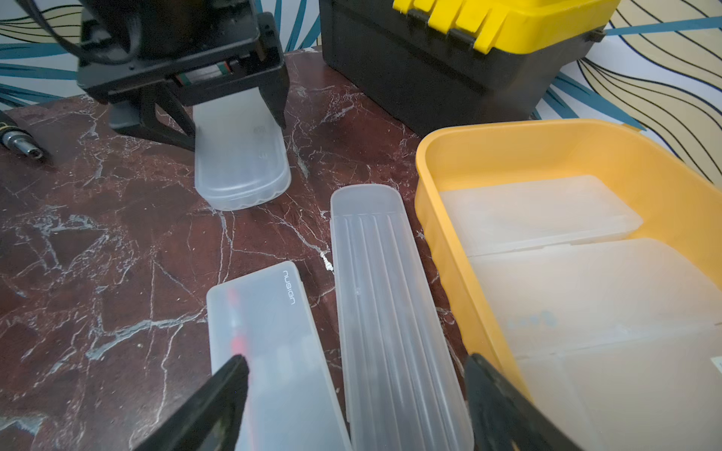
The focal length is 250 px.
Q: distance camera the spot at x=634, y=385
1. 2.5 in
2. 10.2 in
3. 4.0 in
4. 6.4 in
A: 4
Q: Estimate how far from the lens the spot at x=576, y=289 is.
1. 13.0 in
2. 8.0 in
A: 2
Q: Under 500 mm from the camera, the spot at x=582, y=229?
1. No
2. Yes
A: 2
